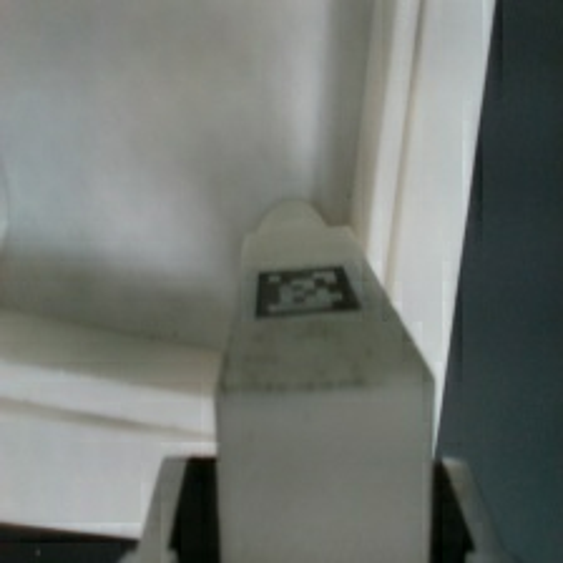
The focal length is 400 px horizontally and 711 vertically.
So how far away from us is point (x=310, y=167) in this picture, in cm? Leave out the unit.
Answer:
14.4
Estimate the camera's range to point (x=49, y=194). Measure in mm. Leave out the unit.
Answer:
136
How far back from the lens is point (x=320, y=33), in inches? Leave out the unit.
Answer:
5.5
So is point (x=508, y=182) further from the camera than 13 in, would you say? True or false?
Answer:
False.
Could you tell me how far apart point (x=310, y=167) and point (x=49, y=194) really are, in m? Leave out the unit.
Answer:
0.091
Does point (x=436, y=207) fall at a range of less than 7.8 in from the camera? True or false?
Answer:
True.
